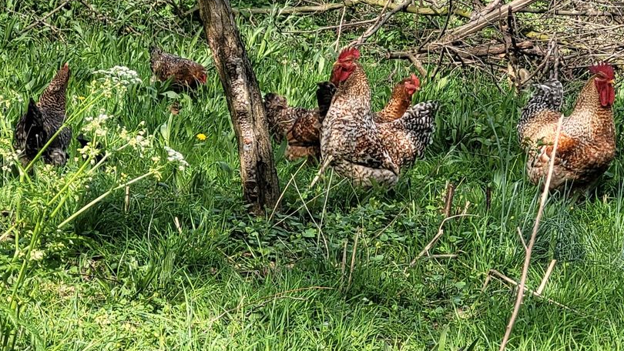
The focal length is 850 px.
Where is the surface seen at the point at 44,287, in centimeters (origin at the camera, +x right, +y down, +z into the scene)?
(-118, 49, 375)

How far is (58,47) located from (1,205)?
3090mm

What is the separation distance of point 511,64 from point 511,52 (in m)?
0.11

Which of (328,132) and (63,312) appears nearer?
(63,312)

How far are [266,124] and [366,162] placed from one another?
93 cm

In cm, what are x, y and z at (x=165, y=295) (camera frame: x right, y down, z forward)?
(-66, 54, 382)

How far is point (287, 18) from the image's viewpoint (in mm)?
8241

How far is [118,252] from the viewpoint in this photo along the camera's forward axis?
160 inches

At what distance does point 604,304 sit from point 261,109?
1.95 metres

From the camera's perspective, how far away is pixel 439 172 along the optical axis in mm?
5541

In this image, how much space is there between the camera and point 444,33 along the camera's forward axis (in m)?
7.83

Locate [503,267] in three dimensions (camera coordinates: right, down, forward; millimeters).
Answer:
(975, 469, 4350)

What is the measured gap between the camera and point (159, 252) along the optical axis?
13.2 ft

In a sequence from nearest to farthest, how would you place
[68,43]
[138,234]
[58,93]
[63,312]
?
[63,312], [138,234], [58,93], [68,43]

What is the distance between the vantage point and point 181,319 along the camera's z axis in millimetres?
3643

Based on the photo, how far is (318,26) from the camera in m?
8.46

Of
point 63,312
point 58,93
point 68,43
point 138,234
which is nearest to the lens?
point 63,312

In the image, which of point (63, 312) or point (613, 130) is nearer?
point (63, 312)

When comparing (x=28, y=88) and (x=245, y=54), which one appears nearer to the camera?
(x=245, y=54)

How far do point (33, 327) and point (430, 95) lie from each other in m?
4.41

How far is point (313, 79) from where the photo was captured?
6892 millimetres

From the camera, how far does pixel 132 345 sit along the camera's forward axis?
3.44m

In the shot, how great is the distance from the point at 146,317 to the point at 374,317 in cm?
102
